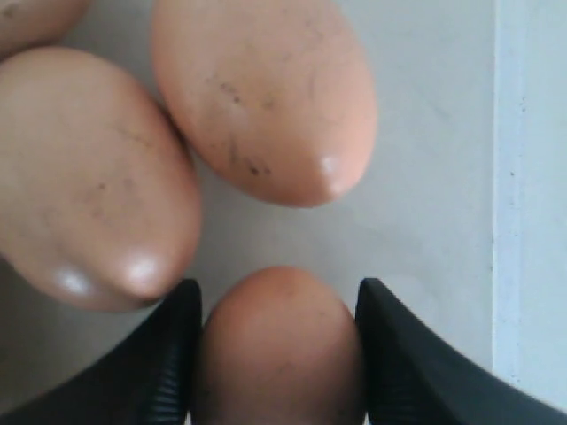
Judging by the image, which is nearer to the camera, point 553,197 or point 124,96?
point 124,96

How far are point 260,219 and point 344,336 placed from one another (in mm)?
45

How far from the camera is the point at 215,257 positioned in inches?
5.06

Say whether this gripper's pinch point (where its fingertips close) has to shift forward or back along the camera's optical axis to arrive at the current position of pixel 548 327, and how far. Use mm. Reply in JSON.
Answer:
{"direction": "forward", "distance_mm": 29}

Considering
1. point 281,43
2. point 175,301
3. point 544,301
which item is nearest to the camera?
point 281,43

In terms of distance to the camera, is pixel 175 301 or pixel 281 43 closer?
pixel 281 43

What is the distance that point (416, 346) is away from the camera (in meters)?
0.085

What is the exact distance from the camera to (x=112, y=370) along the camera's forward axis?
76 millimetres

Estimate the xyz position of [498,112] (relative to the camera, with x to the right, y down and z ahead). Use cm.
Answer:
(6.7, -2.6, 13.6)

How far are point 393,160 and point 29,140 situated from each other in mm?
96

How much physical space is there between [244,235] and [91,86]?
0.204ft

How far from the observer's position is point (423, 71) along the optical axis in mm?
130

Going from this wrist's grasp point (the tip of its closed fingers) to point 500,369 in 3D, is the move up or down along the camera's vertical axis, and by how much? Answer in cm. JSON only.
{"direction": "down", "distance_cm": 2.7}

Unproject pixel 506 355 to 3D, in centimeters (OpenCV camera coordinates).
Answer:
(7.5, 5.4, 14.8)

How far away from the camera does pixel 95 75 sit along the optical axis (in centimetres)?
8.3

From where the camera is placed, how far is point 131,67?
11.8 cm

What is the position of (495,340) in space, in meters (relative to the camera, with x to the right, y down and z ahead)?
(0.071, 0.049, 0.147)

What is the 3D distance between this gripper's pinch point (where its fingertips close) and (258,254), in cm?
1.9

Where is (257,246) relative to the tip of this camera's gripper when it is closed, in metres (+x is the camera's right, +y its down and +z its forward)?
(-0.007, -0.016, 0.010)

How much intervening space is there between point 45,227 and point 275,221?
0.217ft

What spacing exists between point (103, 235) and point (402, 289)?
0.313 feet

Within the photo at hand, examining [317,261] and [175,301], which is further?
[317,261]

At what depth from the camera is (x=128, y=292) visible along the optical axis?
84 mm

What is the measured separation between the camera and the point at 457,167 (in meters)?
0.136

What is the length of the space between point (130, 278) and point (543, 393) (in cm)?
14.9

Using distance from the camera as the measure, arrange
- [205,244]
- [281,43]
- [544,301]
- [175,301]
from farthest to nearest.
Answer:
1. [544,301]
2. [205,244]
3. [175,301]
4. [281,43]

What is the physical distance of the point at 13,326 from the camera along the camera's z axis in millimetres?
123
